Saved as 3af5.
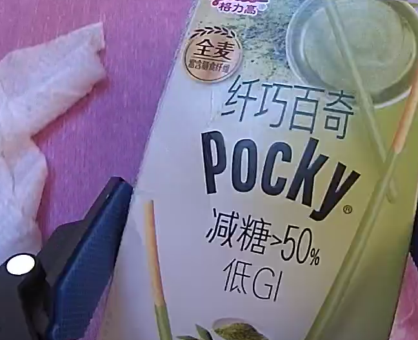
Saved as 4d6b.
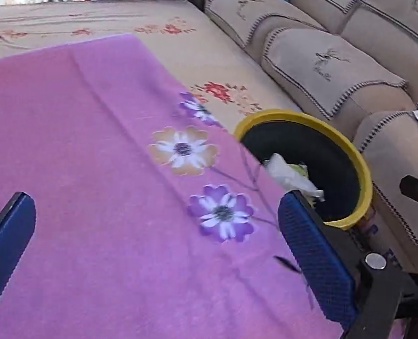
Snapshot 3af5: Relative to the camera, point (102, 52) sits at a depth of 0.18 m.
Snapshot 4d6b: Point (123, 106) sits 0.35 m from the camera.
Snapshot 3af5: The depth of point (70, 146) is 0.17 m.
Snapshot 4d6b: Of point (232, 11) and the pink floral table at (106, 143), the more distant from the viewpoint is point (232, 11).
